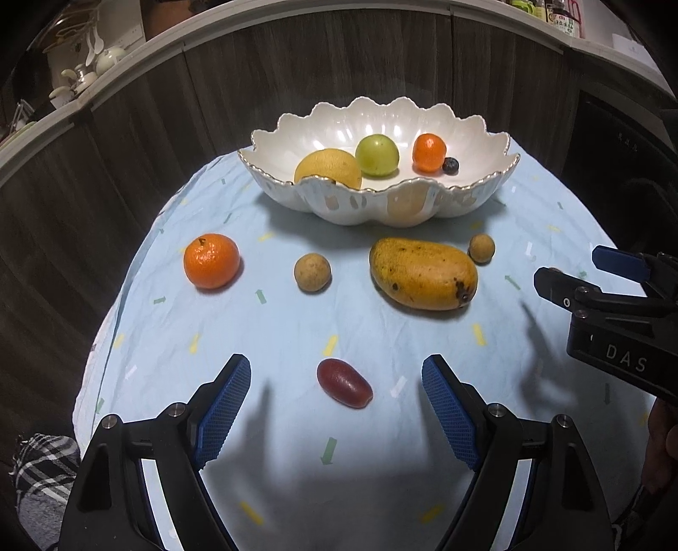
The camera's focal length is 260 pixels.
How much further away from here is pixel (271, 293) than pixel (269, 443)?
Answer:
0.068 m.
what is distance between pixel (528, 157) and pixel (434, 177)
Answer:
0.202 m.
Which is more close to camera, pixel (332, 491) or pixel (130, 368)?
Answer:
Pixel (332, 491).
